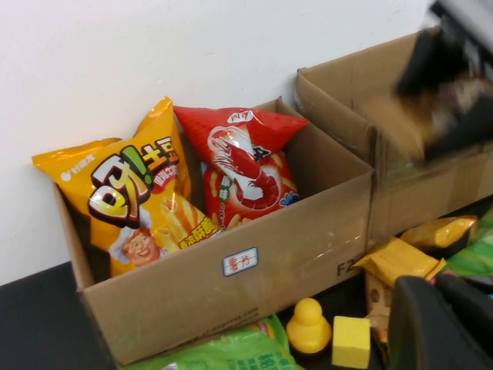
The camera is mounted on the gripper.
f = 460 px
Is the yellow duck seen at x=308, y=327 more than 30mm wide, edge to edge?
yes
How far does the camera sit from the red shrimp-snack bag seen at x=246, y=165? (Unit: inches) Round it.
22in
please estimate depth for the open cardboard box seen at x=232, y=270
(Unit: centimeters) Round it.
46cm
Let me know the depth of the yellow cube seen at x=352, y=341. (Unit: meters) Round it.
0.48m
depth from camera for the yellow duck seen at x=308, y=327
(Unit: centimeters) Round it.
50cm
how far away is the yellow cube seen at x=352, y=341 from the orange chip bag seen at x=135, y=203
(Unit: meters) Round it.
0.27m
